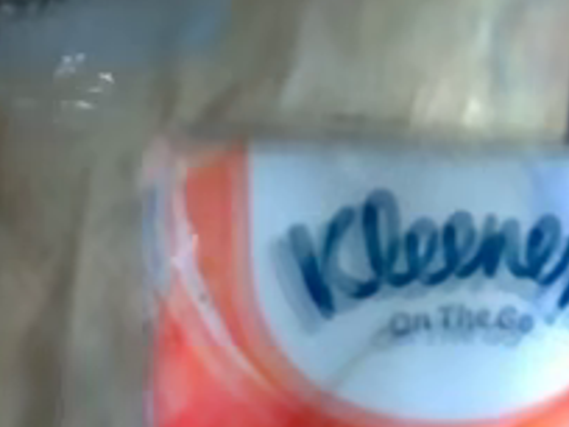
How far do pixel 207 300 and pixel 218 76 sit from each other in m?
0.03

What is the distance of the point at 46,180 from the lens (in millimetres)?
107

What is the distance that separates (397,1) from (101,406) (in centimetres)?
5.9

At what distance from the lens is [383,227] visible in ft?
0.27

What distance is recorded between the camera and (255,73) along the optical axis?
0.11 m

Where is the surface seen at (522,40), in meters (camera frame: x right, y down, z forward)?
(0.029, -0.021, 0.113)

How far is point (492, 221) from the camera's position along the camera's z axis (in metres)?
0.08

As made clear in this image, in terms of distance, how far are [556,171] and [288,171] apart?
2.5 centimetres

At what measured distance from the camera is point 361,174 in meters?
0.08

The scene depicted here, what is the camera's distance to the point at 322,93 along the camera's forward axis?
0.353 feet

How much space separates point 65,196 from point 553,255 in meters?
0.06

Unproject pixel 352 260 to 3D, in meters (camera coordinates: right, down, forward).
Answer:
(0.006, 0.004, 0.082)

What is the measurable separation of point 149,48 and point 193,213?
0.106 ft

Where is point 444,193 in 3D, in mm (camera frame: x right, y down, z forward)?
(15, -2, 82)

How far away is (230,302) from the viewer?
3.23 inches

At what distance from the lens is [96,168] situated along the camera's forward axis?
0.11 meters

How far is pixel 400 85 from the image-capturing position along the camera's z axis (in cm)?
10.9
